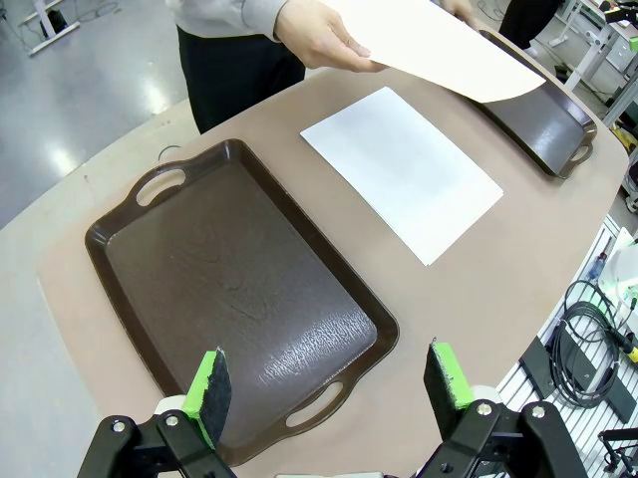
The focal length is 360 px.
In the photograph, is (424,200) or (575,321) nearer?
(424,200)

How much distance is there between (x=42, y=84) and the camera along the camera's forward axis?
1752 millimetres

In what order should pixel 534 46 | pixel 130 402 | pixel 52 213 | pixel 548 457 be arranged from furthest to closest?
pixel 534 46 > pixel 52 213 > pixel 130 402 > pixel 548 457

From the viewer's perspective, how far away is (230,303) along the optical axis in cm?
45.7

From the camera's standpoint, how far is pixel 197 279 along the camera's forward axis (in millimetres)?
466

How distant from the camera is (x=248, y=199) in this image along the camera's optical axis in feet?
1.698

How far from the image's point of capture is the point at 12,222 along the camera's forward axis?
4.560 ft

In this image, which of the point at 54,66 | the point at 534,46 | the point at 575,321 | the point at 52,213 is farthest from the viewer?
the point at 534,46

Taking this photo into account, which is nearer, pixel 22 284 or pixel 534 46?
pixel 22 284

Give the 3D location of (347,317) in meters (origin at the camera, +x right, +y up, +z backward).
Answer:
(0.037, -0.095, -0.461)

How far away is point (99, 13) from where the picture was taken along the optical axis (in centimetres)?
208.4

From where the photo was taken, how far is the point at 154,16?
6.737 feet

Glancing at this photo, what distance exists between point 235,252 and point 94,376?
272 mm

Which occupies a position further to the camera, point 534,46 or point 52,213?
point 534,46

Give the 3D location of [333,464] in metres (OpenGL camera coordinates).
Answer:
(0.018, -0.274, -0.390)

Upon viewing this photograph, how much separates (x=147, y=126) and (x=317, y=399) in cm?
170.2

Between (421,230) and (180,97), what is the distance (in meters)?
1.684

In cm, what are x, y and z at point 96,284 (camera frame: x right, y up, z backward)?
(-32.5, -5.9, -45.6)

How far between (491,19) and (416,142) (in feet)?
8.684

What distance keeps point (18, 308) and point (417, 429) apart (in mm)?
1740

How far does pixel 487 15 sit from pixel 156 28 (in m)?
2.549

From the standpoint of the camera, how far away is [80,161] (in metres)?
1.541

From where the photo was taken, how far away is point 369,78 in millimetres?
648
